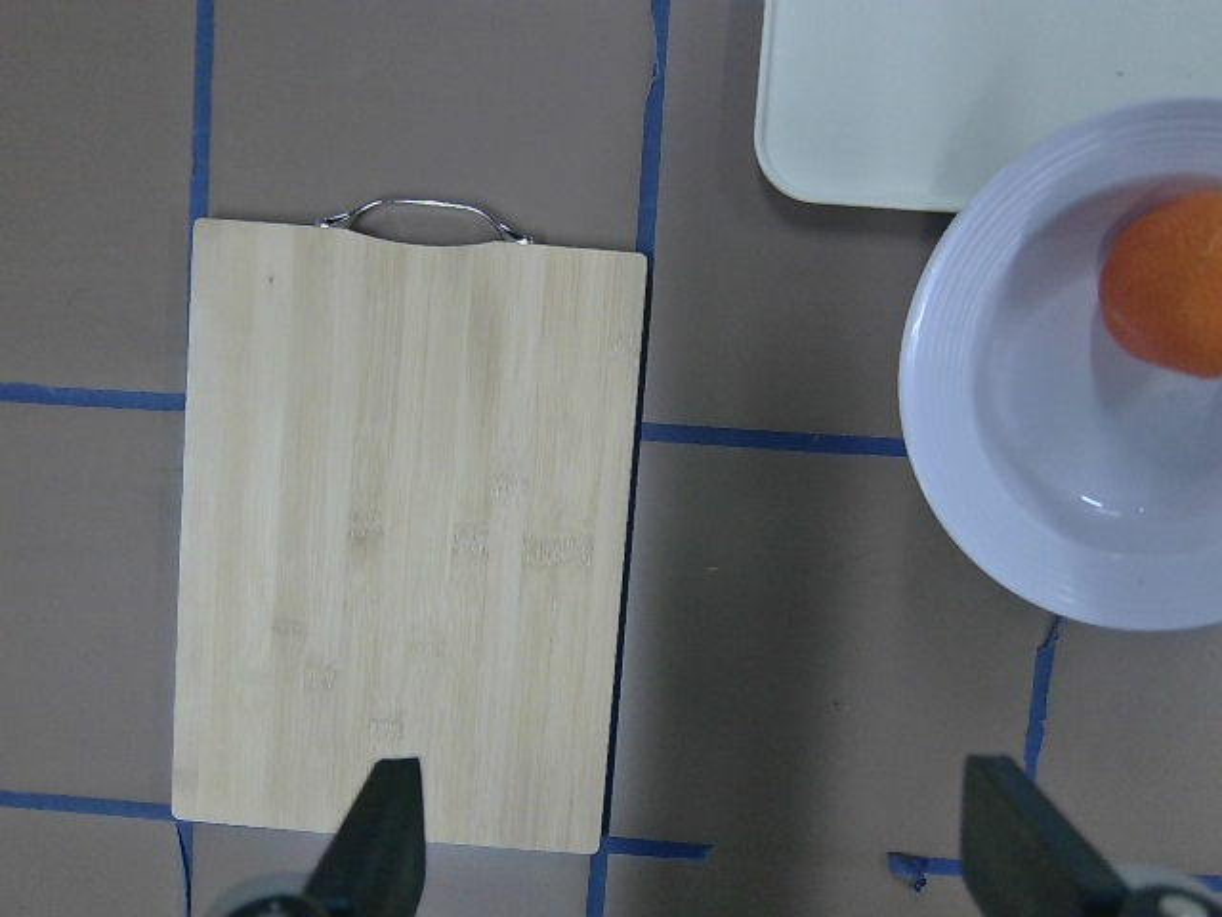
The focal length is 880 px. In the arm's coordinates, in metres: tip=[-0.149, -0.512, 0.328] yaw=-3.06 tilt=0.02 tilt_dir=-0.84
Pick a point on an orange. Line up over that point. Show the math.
Orange: at (1159, 285)
Going straight down, the gripper lands at: (647, 512)
Gap right in the picture: about 0.225 m
Gap up in the picture: about 0.112 m
Picture right, in the arm's axes = (cos(yaw), sin(yaw)) = (cos(-3.06), sin(-3.06)) = (-0.997, -0.082)
Picture up, in the arm's axes = (-sin(yaw), cos(yaw)) = (0.082, -0.997)
Move = gap right * picture right + gap up * picture up = 0.225 * (-0.997, -0.082) + 0.112 * (0.082, -0.997) = (-0.215, -0.130) m
Goal = tip + move = (-0.149, -0.512) + (-0.215, -0.130) = (-0.364, -0.642) m
Distance to move = sqrt((-0.215)^2 + (-0.130)^2) = 0.251 m
Lined up already (within 0.02 m)? 0.251 >= 0.02, so no
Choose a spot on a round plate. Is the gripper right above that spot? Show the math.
Round plate: at (1066, 457)
Going straight down, the gripper lands at: (647, 512)
Gap right in the picture: about 0.218 m
Gap up in the picture: about 0.030 m
Picture right, in the arm's axes = (cos(yaw), sin(yaw)) = (cos(-3.06), sin(-3.06)) = (-0.997, -0.082)
Picture up, in the arm's axes = (-sin(yaw), cos(yaw)) = (0.082, -0.997)
Move = gap right * picture right + gap up * picture up = 0.218 * (-0.997, -0.082) + 0.030 * (0.082, -0.997) = (-0.215, -0.048) m
Goal = tip + move = (-0.149, -0.512) + (-0.215, -0.048) = (-0.364, -0.560) m
Distance to move = sqrt((-0.215)^2 + (-0.048)^2) = 0.220 m
Lined up (within 0.02 m)? 0.220 >= 0.02, so no
